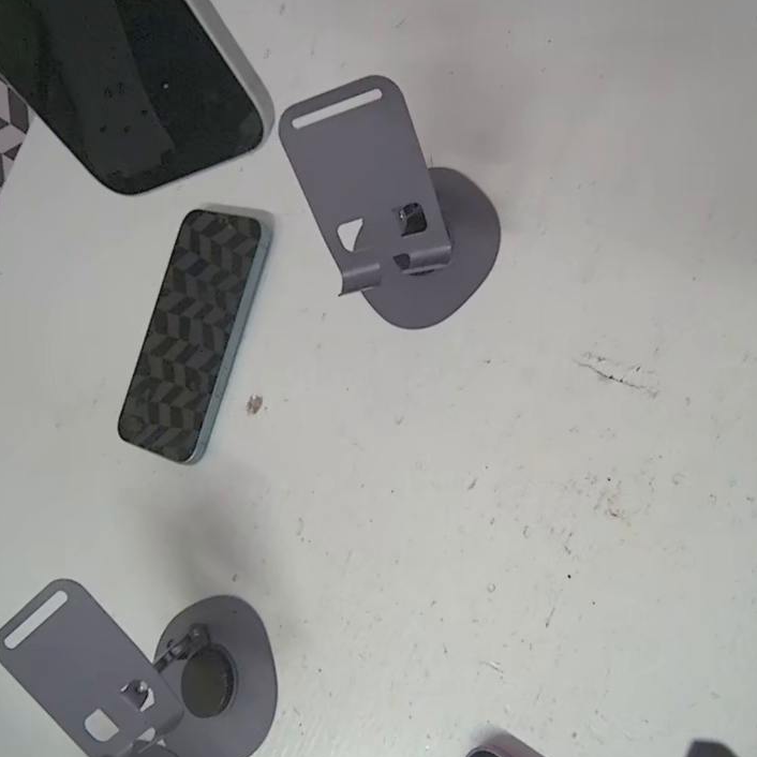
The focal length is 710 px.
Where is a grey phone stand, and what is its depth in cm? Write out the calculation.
Position in the image: (409, 222)
Edges: (351, 83), (445, 318)
Apparent size = √((445 − 351)² + (318 − 83)²) = 253 px
Real size ≈ 12.8 cm
Depth = focal length × real size ÷ apparent size = 710 × 12.8 ÷ 253 = 35.9 cm
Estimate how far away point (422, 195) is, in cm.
31.5
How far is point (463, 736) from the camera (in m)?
0.33
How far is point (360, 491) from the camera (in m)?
0.38
